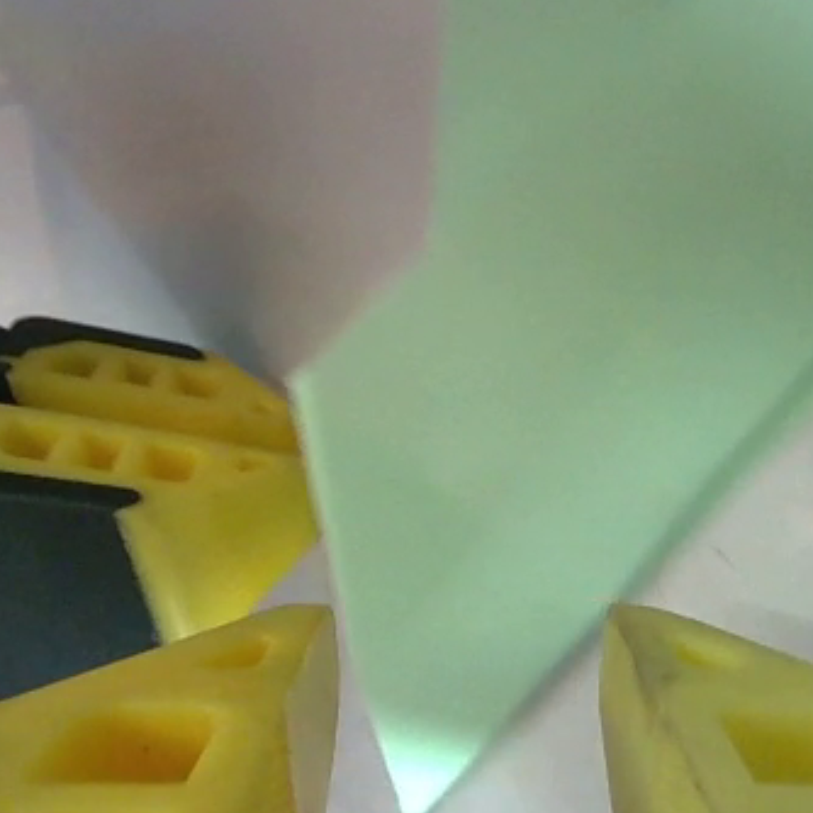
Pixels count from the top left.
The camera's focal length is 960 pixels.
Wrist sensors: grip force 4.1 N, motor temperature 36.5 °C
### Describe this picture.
A close-up shows a pale green, sheet-like item with a pointed corner above a light surface, with yellow gripper jaws at the bottom and another yellow and black gripper at the left.

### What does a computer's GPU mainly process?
Graphics and parallel calculations

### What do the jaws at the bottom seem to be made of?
Yellow plastic

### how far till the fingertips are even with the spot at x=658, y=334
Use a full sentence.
In the gripper's forward direction, the gap from the tips to the spot at x=658, y=334 measures 39 mm.

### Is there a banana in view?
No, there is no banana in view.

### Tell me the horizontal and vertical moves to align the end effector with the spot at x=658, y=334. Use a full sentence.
Centering the claw on the spot at x=658, y=334 means moving it 24 mm right and 15 mm up.

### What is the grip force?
The grip force is 4.1 N.

